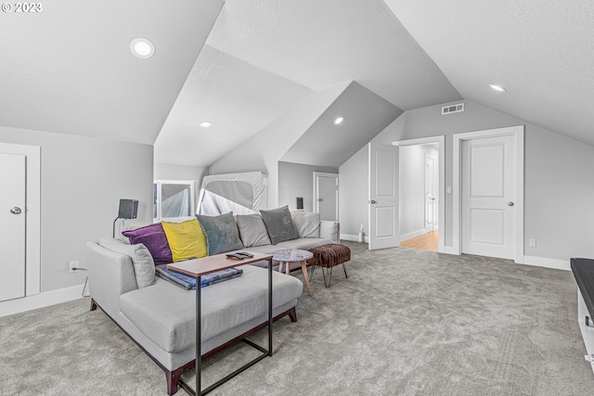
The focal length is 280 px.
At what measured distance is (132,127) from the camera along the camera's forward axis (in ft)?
10.0

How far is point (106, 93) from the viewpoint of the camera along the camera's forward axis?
103 inches

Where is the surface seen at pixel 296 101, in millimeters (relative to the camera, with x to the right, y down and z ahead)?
(-7, -1522, 4445)

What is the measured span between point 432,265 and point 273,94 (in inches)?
134

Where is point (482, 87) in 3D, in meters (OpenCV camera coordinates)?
(2.21, -1.32, 3.37)

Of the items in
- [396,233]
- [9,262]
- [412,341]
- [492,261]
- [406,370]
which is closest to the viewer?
[406,370]

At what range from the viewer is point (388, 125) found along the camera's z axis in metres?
5.59

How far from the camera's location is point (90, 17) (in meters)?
2.05

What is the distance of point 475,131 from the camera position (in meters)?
4.55

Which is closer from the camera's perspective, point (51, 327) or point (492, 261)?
point (51, 327)

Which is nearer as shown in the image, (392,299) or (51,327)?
(51,327)

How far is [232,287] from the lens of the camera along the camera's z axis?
77.1 inches

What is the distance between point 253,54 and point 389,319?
3.00 m

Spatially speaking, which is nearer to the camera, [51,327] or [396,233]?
[51,327]

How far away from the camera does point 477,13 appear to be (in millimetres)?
1696

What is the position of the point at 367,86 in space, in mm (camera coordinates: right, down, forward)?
(1038, -1649, 4176)

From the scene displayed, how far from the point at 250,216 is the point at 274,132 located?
1942mm

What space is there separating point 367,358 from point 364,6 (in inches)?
108

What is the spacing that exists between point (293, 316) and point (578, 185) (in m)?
4.24

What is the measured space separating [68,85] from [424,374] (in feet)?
11.4

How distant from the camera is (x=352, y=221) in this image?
6.14 m

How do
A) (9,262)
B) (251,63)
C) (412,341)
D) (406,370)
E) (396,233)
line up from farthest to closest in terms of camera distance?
(396,233), (251,63), (9,262), (412,341), (406,370)

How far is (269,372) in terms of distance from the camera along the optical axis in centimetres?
167
